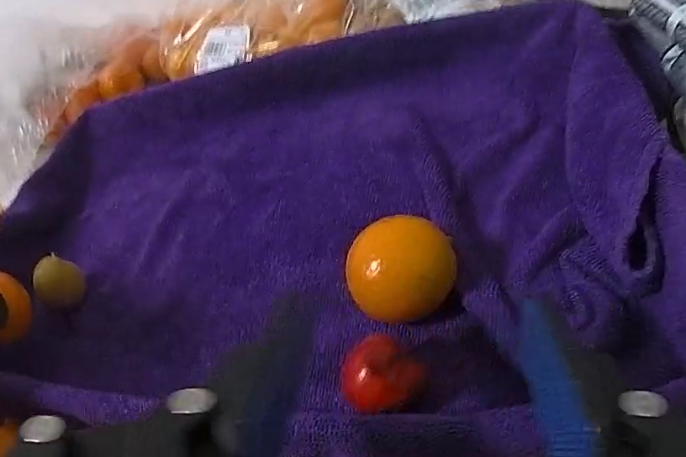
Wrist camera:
point-to-point distance the small orange at (399, 261)–the red fruit at (381, 379): 1.4 inches
the small orange at (399, 261) grip opening: 1.4 inches
farthest of the red fruit at (381, 379) and the small orange at (399, 261): the small orange
